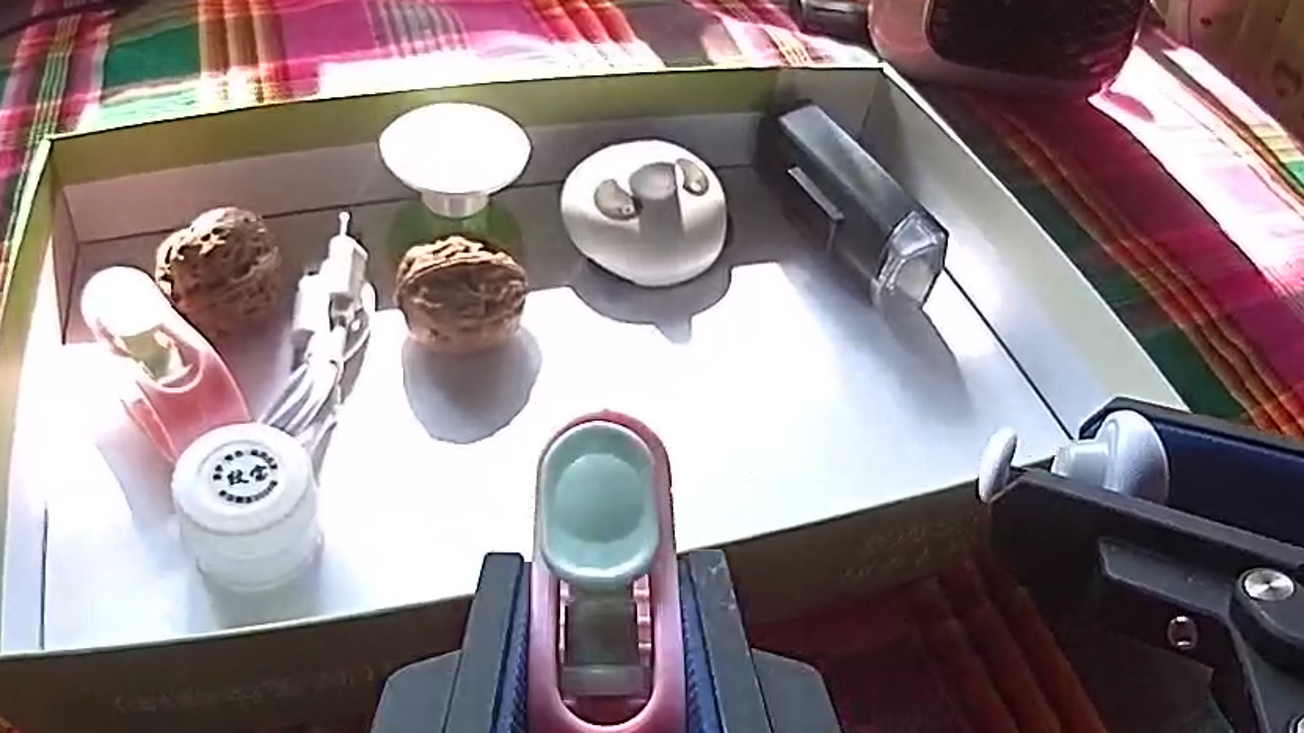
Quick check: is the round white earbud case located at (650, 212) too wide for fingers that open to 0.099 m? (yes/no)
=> no
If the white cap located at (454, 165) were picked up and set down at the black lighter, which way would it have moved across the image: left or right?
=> right
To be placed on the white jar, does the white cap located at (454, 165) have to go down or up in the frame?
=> down
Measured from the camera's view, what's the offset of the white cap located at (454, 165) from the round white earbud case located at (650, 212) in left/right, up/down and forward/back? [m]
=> left 0.047 m, then up 0.009 m, then back 0.019 m
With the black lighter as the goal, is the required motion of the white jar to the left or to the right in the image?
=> right
